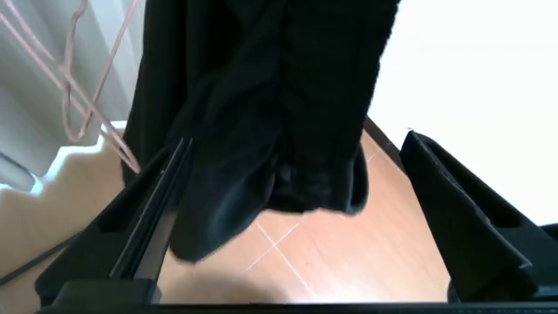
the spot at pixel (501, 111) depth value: 109.2 cm
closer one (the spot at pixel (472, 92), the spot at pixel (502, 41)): the spot at pixel (502, 41)
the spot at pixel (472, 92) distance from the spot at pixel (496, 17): 27.6 cm
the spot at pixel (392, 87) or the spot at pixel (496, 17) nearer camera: the spot at pixel (496, 17)
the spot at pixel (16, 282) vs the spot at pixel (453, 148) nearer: the spot at pixel (16, 282)
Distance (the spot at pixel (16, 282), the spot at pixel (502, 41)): 183.1 cm
